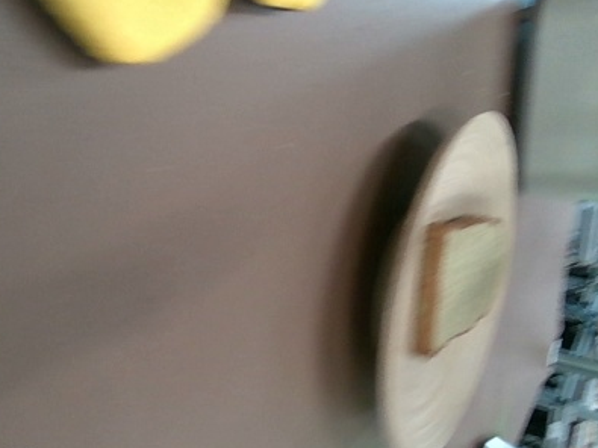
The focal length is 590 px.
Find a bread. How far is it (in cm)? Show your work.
Location: (464, 256)
Edges: (453, 338), (468, 215)
Apparent size = sqrt((468 - 453)**2 + (338 - 215)**2) = 124 px
True size ~ 11.0 cm
Depth = focal length * true size / apparent size = 590 * 11.0 / 124 = 52.3 cm
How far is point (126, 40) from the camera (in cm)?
19.7
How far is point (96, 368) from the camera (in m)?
0.232
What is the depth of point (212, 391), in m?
0.299
